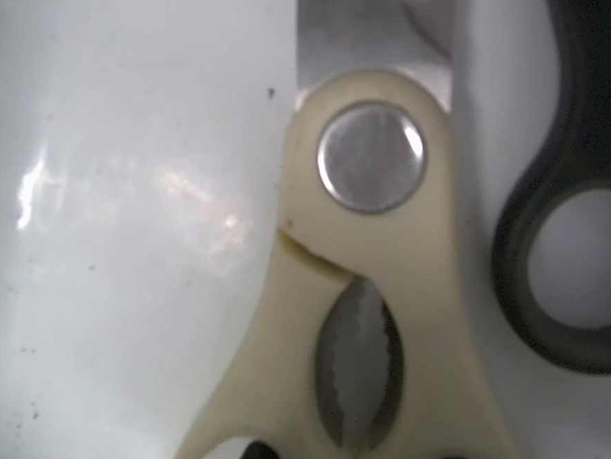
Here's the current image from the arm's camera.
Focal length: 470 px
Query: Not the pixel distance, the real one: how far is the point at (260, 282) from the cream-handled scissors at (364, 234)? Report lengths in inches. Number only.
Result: 1.1
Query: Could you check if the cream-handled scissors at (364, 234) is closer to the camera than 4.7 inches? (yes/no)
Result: Yes.
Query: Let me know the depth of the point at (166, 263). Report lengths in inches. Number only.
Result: 3.7
